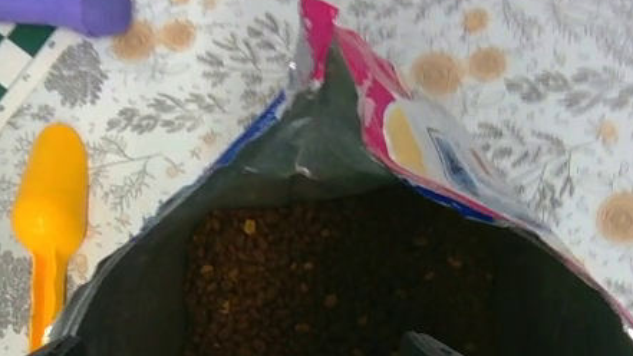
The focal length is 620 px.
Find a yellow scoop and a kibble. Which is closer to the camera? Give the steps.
Yellow scoop: pixel (50, 200), depth ≈ 50.2 cm
Kibble: pixel (339, 280), depth ≈ 36.3 cm
Compare the depths: 36.3 < 50.2
Closer to the camera: kibble
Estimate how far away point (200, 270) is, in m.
0.381
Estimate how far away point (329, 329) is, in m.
0.359
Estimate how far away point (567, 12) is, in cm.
49.4
